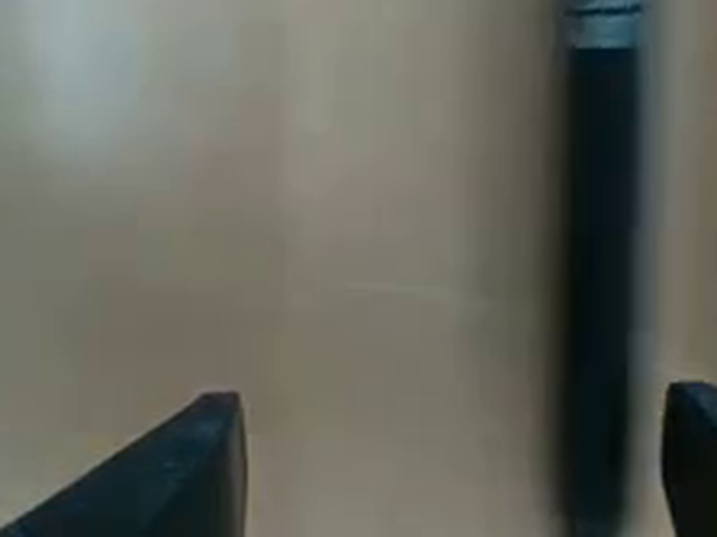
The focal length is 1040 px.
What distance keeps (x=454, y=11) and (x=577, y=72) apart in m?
0.015

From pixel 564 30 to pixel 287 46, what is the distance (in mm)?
29

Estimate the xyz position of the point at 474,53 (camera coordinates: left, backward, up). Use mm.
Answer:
(-12, -111, 23)

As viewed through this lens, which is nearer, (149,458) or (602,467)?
(149,458)

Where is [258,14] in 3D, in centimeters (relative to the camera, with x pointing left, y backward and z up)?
(1.0, -10.9, 2.7)

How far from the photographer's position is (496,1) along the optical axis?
0.360 ft

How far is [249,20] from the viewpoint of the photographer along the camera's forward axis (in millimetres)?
109

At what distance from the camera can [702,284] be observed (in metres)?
0.117

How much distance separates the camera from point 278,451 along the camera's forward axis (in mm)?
118

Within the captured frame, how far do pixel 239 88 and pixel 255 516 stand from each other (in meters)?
0.048

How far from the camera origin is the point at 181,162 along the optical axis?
0.111 meters

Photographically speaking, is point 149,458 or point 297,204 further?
point 297,204

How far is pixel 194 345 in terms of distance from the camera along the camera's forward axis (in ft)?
0.379

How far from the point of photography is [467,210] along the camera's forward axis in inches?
4.49

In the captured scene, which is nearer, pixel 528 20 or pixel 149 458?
pixel 149 458

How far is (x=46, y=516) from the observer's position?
76mm
